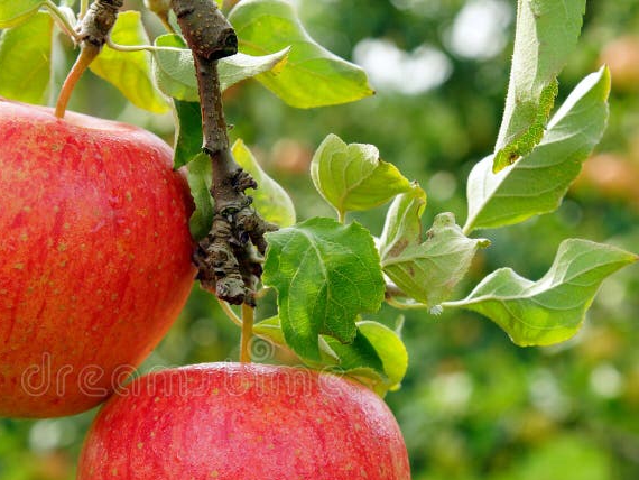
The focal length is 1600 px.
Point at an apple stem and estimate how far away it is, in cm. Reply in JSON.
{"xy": [74, 77], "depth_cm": 37.3}
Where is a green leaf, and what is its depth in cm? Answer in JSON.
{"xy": [542, 162], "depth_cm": 38.6}
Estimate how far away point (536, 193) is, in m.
0.39
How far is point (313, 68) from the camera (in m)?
0.39
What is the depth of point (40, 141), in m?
0.36
